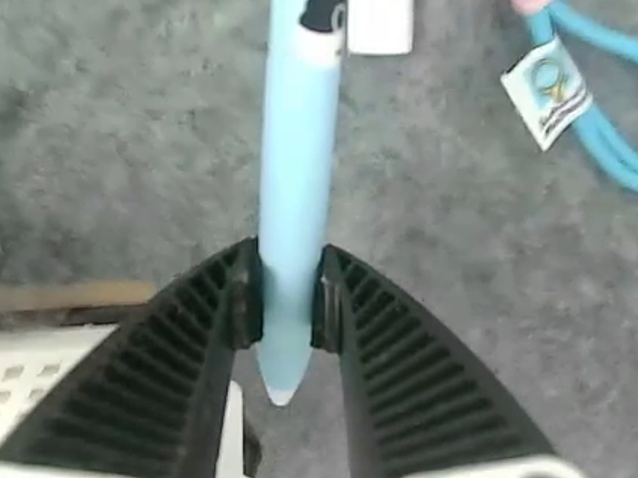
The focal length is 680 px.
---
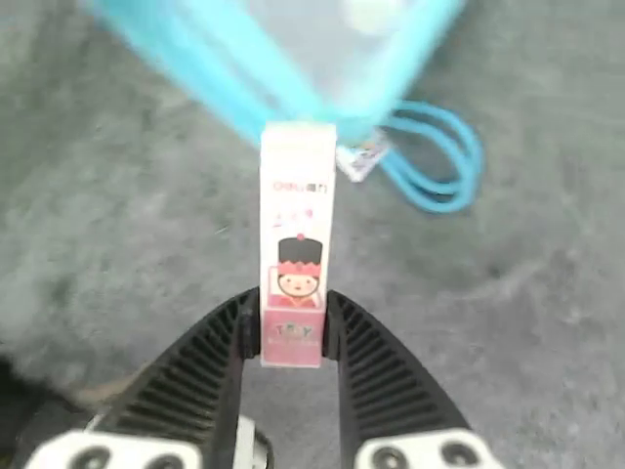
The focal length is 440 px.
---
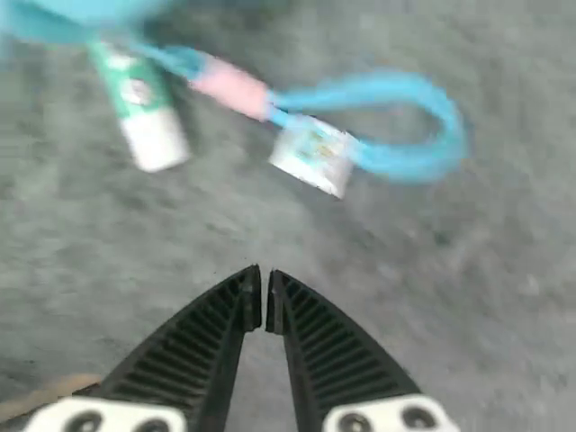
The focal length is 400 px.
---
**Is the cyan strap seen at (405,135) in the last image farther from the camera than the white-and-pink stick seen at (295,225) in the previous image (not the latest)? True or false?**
True

